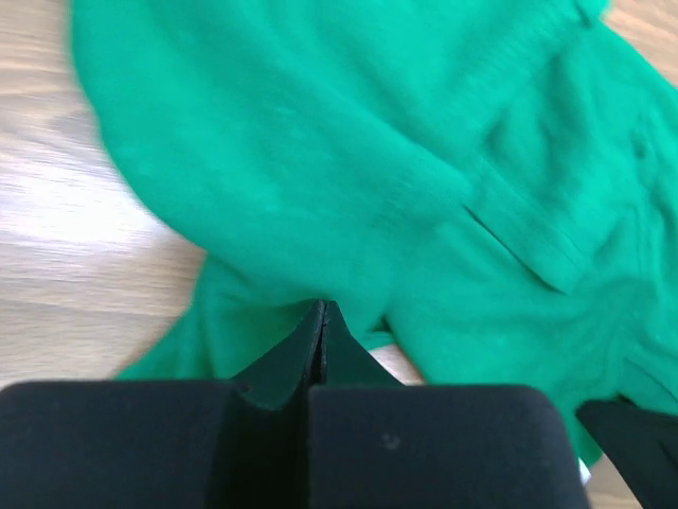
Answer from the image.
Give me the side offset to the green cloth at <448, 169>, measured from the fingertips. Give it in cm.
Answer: Right by 4.7 cm.
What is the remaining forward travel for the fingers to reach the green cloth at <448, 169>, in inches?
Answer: 1.8 in.
